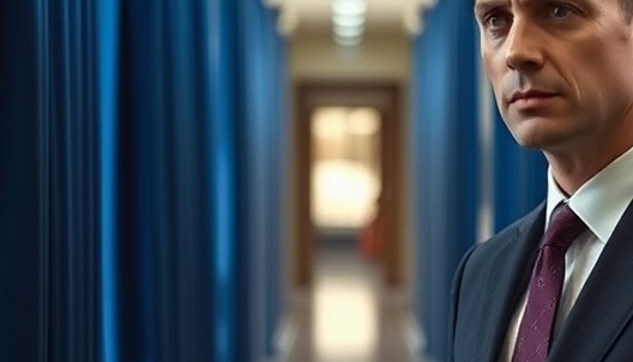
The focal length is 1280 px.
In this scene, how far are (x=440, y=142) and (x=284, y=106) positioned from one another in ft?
11.6

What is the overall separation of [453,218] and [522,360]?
6.03 metres

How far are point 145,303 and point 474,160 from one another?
3507 mm

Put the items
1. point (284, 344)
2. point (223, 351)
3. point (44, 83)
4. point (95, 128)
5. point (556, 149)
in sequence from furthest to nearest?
point (284, 344) → point (223, 351) → point (95, 128) → point (44, 83) → point (556, 149)

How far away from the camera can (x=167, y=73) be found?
3855mm

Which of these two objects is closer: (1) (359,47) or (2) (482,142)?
(2) (482,142)

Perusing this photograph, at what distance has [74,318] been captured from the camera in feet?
8.03

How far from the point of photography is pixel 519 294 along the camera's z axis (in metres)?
1.61

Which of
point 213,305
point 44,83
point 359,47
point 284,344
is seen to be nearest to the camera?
point 44,83

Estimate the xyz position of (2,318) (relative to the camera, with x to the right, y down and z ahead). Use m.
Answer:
(-0.50, 0.22, 2.08)

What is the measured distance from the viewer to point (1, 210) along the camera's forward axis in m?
2.07

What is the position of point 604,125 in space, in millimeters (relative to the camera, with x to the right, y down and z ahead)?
(330, -64, 1445)

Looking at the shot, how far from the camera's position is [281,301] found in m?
11.2

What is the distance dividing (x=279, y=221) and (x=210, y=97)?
5.49m

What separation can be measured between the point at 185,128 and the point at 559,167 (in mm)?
2779

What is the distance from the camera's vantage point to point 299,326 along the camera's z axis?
11.6 metres

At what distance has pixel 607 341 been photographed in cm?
137

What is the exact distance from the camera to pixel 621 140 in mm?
1477

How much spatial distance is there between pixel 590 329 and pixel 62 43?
4.15 ft

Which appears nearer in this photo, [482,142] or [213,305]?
[213,305]

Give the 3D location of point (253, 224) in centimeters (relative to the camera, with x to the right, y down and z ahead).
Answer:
(-39, 27, 795)

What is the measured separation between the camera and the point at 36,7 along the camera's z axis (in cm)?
208

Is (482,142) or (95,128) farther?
(482,142)
